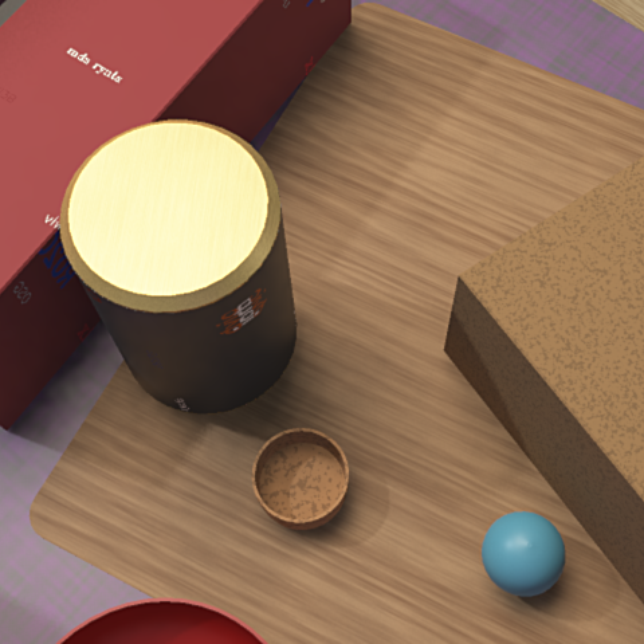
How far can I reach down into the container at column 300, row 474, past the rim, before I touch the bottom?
1.4 cm
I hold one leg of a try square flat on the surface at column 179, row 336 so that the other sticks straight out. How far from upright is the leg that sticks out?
90 deg
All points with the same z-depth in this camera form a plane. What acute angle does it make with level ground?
24 deg
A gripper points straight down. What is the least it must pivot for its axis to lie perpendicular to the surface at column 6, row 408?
90 deg
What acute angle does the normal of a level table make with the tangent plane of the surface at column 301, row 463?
90 deg
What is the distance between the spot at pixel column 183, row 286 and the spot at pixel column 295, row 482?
11.7 cm
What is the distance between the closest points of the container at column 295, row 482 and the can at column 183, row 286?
2.2 cm
